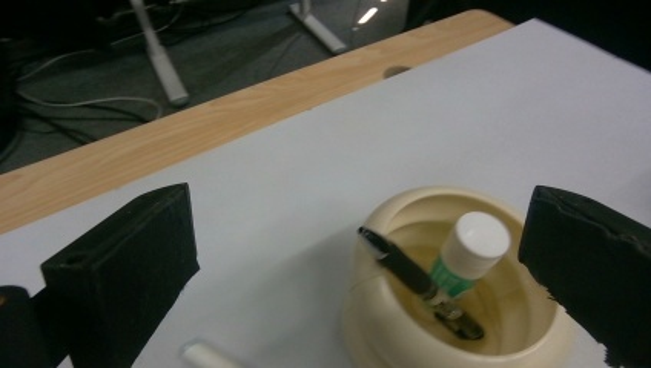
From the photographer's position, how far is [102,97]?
1359mm

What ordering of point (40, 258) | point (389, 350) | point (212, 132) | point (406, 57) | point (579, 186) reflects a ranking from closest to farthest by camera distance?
point (389, 350) → point (40, 258) → point (579, 186) → point (212, 132) → point (406, 57)

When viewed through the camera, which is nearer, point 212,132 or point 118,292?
point 118,292

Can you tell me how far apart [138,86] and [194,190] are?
1371 millimetres

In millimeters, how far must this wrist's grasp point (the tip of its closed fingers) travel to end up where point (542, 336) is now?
95

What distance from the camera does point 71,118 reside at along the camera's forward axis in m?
1.28

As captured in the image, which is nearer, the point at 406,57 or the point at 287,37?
the point at 406,57

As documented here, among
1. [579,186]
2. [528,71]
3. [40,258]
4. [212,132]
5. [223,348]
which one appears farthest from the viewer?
[528,71]

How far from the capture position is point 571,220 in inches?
2.80

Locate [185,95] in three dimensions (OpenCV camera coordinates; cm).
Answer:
(-56.2, -35.5, 132.5)

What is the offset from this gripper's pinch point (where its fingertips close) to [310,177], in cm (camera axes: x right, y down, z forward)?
(-2.3, -1.4, 19.2)

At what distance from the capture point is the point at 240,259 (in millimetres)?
254

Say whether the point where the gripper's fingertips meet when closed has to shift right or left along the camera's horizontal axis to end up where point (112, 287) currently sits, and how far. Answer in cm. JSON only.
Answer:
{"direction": "left", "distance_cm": 4.8}

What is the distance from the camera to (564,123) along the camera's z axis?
36.1 centimetres

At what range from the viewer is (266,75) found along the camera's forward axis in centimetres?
147.5

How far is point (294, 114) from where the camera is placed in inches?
15.33

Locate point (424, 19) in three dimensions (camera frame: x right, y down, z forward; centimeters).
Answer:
(41.9, -70.4, 140.8)

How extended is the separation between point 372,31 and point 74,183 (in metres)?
1.70

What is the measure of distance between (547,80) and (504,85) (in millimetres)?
60

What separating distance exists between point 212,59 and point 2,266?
58.23 inches

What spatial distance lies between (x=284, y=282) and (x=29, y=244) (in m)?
0.20

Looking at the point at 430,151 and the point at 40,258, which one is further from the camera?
the point at 430,151

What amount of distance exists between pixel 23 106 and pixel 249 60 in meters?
0.91

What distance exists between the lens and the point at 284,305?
23.4 cm

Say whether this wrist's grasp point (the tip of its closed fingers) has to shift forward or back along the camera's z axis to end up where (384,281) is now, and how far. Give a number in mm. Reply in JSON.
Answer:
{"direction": "forward", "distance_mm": 29}

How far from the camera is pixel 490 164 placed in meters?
0.32

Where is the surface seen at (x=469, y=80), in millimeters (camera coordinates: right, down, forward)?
(174, -127, 404)
